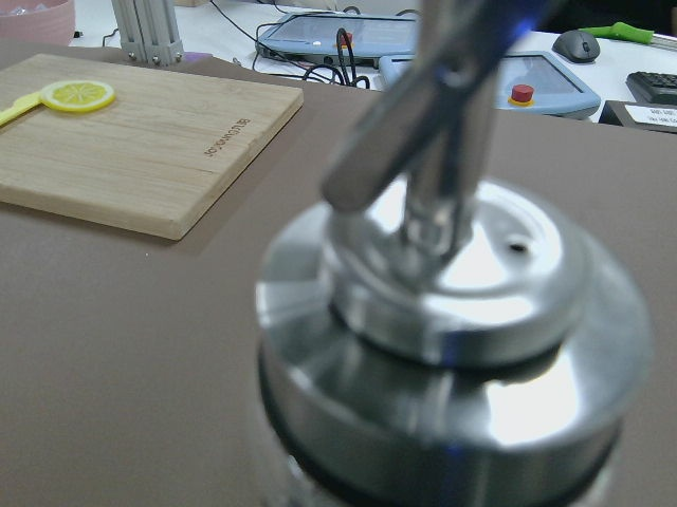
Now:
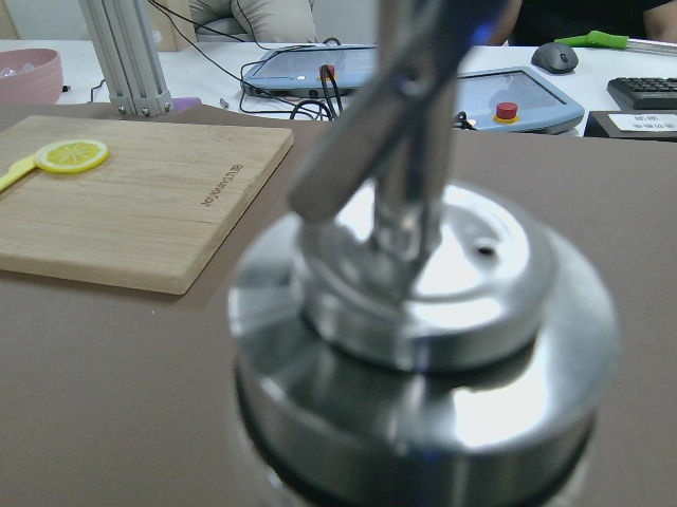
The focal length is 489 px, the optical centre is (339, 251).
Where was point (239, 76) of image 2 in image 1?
[254, 36]
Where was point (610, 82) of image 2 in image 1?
[630, 75]
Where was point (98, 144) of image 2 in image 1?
[106, 86]
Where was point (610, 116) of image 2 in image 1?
[626, 107]
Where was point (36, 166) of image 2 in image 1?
[41, 103]
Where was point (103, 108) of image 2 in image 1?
[113, 53]
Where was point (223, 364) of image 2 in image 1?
[213, 310]
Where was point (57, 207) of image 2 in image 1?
[59, 144]
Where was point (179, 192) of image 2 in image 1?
[183, 141]
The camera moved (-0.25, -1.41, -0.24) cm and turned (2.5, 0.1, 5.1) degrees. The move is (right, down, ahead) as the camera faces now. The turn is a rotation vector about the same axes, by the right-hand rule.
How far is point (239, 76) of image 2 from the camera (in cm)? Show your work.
Same point in image 1: (254, 36)
Lens distortion: small
With the camera's turn undone = (254, 36) rotated by (-2.5, -0.1, -5.1) degrees = (237, 69)
Disparity in y = 69 − 76 = -7 px, too small to triangulate
Depth by eye ≈ 111.7 cm
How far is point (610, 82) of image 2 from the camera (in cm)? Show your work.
Same point in image 1: (630, 75)
Lens distortion: small
With the camera's turn undone = (630, 75) rotated by (-2.5, -0.1, -5.1) degrees = (609, 74)
Disparity in y = 74 − 82 = -8 px, too small to triangulate
Depth by eye ≈ 87.9 cm
